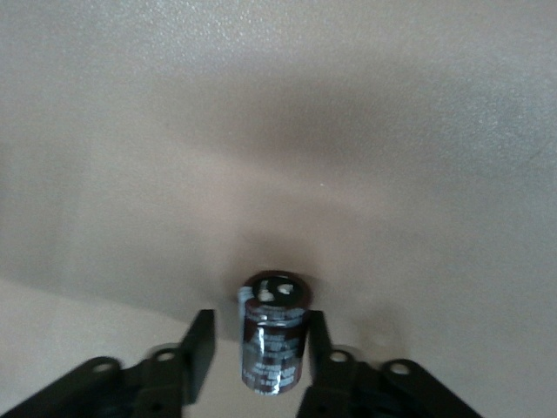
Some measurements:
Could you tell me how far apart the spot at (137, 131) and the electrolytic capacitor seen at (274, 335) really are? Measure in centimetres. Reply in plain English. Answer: ~9.8 centimeters
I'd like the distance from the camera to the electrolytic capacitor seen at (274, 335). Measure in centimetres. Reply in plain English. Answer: It's 13.4 centimeters away.
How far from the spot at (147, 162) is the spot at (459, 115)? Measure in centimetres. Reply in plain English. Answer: ~12.3 centimeters
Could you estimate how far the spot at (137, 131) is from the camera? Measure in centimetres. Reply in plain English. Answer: The depth is 13.3 centimeters.
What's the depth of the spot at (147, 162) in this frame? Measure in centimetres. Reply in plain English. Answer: Maybe 13.8 centimeters.
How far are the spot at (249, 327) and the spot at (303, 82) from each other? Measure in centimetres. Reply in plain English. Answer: Roughly 9.8 centimeters in a straight line.
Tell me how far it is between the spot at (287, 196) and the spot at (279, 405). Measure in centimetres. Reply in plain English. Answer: They're about 12.7 centimeters apart.
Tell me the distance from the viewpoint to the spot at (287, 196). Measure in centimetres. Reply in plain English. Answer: 14.0 centimeters.
